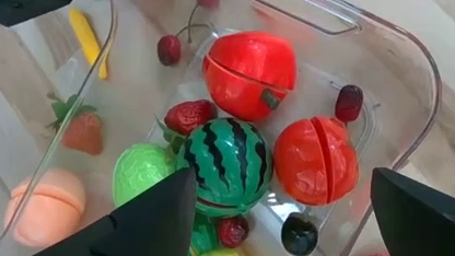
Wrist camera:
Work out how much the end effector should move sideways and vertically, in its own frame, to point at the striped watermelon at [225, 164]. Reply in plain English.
It's 30 mm left and 38 mm down.
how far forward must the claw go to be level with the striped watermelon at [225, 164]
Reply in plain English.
About 87 mm along the axis.
